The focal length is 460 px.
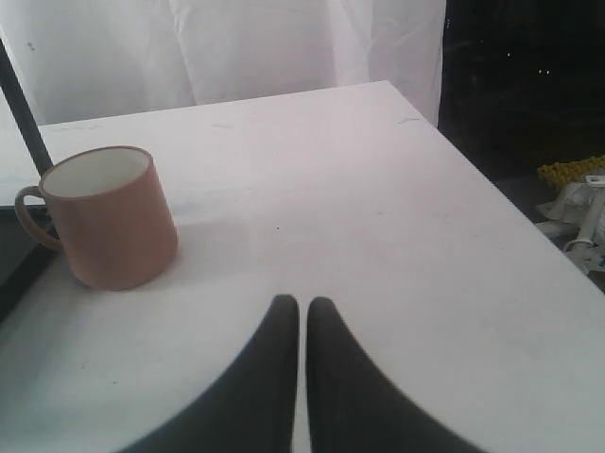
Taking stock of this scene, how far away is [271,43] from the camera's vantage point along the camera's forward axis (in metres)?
0.753

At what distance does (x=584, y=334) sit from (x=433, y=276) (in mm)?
110

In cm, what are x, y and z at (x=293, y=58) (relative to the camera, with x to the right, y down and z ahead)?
(-1.3, -24.8, 77.2)

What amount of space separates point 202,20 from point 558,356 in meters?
0.647

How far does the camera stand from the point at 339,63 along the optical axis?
78.7 cm

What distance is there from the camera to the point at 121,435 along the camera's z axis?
294 millimetres

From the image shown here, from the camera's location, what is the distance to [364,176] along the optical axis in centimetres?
52.8

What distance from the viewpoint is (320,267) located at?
1.334 feet

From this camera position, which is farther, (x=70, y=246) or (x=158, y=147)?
(x=158, y=147)

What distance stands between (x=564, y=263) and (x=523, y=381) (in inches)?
5.09

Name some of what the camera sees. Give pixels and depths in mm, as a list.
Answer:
- pink mug (107, 215): 358 mm

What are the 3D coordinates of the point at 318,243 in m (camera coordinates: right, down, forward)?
(0.016, 0.033, 0.434)

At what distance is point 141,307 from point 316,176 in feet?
0.797

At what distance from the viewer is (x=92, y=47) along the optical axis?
2.363ft

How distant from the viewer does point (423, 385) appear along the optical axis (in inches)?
11.91

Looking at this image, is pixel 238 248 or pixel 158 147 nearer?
pixel 238 248

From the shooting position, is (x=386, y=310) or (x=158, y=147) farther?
(x=158, y=147)

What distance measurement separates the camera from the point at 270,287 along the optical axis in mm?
393
